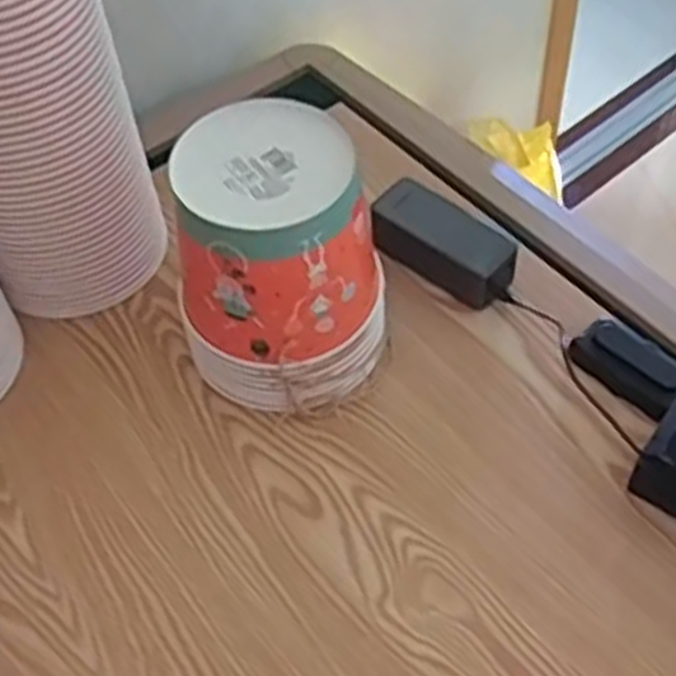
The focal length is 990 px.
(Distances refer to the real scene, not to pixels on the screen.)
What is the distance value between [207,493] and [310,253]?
0.211 m

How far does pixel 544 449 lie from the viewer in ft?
2.556

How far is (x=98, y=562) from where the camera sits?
0.734 meters

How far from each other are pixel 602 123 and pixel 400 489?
1.740 meters

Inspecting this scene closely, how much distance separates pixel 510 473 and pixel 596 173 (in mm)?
1739

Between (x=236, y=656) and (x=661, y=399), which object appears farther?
(x=661, y=399)

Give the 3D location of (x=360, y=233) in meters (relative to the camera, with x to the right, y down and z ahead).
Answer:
(0.017, -0.075, 0.723)

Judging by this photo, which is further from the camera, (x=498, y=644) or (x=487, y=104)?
(x=487, y=104)

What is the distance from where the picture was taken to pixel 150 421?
2.658ft

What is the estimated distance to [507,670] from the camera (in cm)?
67.0

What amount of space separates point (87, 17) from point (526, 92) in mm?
941

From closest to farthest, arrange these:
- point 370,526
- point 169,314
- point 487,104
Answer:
point 370,526 < point 169,314 < point 487,104

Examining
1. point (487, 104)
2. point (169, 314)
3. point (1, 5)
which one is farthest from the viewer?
point (487, 104)

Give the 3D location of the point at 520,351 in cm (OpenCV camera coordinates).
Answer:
(15.6, 1.2, 83.6)

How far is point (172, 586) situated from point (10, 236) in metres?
0.308

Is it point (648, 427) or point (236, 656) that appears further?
point (648, 427)

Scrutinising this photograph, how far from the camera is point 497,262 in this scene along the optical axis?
842mm

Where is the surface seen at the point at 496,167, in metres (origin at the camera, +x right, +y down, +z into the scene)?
(0.155, -0.167, 0.973)

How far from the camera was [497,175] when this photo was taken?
0.968m

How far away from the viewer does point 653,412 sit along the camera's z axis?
78.4cm

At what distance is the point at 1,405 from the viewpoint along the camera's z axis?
2.709 feet

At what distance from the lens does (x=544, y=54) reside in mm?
1530

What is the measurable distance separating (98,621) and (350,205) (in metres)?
0.345
